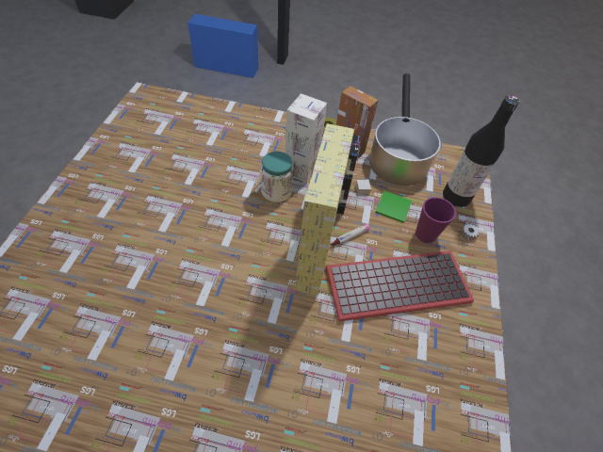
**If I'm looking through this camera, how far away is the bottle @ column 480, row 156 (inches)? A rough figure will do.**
I'd say 36 inches.

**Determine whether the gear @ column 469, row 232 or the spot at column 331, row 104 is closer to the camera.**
The gear @ column 469, row 232 is closer.

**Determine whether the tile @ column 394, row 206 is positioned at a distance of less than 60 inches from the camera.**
yep

